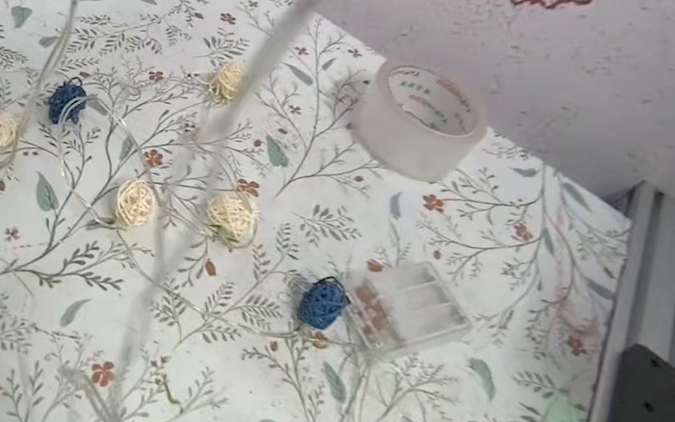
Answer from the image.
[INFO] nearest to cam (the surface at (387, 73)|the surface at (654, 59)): surface at (387, 73)
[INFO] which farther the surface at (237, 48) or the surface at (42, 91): surface at (237, 48)
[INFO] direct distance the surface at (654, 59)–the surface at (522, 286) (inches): 10
